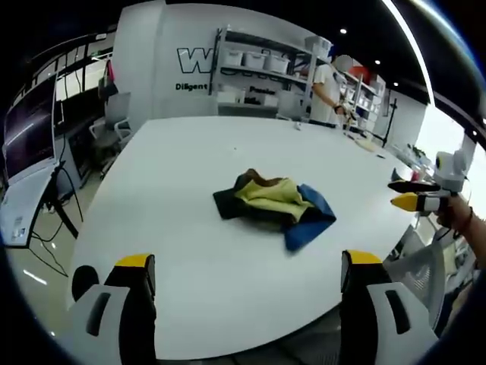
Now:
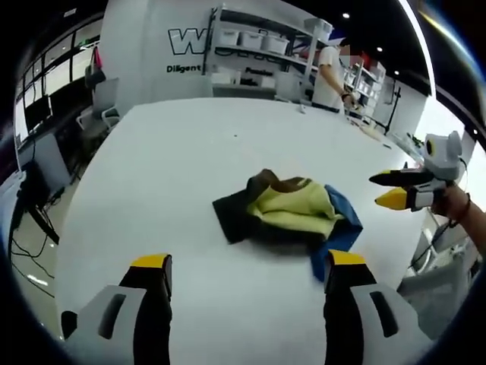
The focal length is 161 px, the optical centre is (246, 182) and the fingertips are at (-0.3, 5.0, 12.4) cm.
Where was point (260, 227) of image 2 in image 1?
[244, 207]
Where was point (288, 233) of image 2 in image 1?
[266, 212]
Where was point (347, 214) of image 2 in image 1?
[317, 203]
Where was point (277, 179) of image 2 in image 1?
[259, 176]
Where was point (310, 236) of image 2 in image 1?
[283, 217]
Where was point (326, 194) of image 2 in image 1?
[295, 186]
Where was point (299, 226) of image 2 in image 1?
[274, 208]
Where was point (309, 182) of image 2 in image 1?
[285, 179]
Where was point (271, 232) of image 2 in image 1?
[254, 212]
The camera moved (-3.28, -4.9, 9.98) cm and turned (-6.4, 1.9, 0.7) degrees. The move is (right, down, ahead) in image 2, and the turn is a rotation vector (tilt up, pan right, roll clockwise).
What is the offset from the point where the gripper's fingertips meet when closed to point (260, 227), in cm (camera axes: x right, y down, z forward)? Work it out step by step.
In image 1: (244, 207)
Lens distortion: small
Without the rotation = (244, 207) rotated by (6.4, -1.9, -0.7) degrees = (239, 189)
Parallax in y = 189 - 227 = -38 px
Pixels from centre = 189 - 182 = 7 px
Depth = (focal length * move down - pixels from centre * move ahead) / parallax = (161 * (-4.9) - 7 * 9.98) / (-38) = (-788.9 - 69.86) / (-38) = -858.76 / (-38) = 22.6 cm
Right of the camera: about 2.0 cm
Down from the camera: about 6.5 cm
Offset = (right, down, depth) - fingertips = (2.0, 6.5, 22.6) - (-0.3, 5.0, 12.4) = (2.3, 1.5, 10.2) cm
Between the fingers? no
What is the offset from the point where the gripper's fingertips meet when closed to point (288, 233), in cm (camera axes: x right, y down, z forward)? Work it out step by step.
In image 1: (266, 212)
Lens distortion: small
Without the rotation = (266, 212) rotated by (6.4, -1.9, -0.7) degrees = (261, 193)
Parallax in y = 193 - 233 = -40 px
Pixels from centre = 193 - 182 = 11 px
Depth = (focal length * move down - pixels from centre * move ahead) / parallax = (161 * (-4.9) - 11 * 9.98) / (-40) = (-788.9 - 109.78) / (-40) = -898.68 / (-40) = 22.5 cm
Right of the camera: about 6.3 cm
Down from the camera: about 7.5 cm
Offset = (right, down, depth) - fingertips = (6.3, 7.5, 22.5) - (-0.3, 5.0, 12.4) = (6.6, 2.5, 10.1) cm
Between the fingers? no
